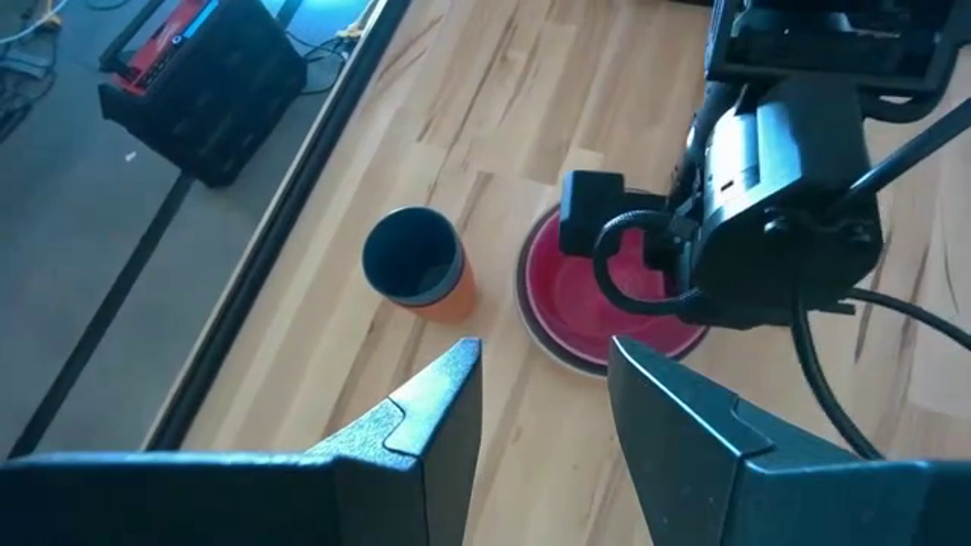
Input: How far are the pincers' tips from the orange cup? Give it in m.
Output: About 0.336 m.
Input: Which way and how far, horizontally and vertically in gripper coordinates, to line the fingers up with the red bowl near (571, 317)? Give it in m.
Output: Go 0.060 m to the right and 0.126 m down.
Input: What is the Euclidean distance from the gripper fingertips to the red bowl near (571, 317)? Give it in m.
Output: 0.331 m from the fingertips.
